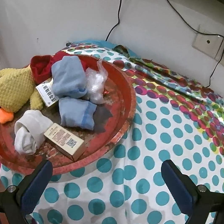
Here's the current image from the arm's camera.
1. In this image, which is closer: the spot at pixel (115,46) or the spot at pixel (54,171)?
The spot at pixel (54,171)
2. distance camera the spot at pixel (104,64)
~32 centimetres
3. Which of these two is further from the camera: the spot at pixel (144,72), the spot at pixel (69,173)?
The spot at pixel (144,72)
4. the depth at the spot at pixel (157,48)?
~38 centimetres
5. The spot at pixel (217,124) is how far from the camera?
~27 centimetres
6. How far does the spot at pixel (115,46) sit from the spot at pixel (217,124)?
~41 centimetres
